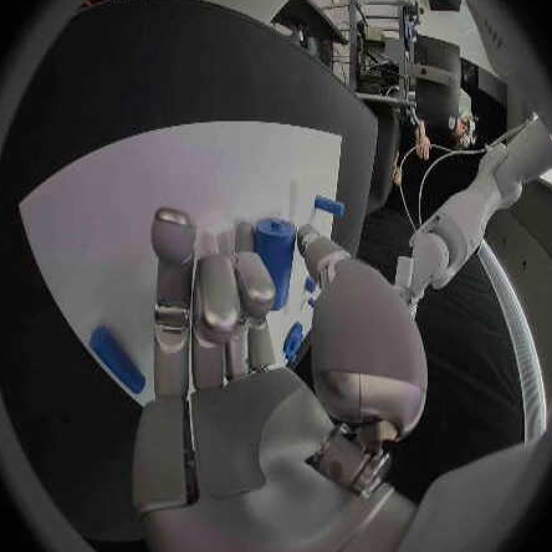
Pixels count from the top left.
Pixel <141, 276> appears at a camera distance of 9.3 cm.
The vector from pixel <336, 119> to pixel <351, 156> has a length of 12.1 cm.
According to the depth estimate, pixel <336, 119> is 23.3 cm from the camera.
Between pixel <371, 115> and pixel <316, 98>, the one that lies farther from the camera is pixel <371, 115>.
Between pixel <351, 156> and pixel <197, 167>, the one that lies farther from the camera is pixel <351, 156>.
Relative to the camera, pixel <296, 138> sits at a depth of 17.1 cm.
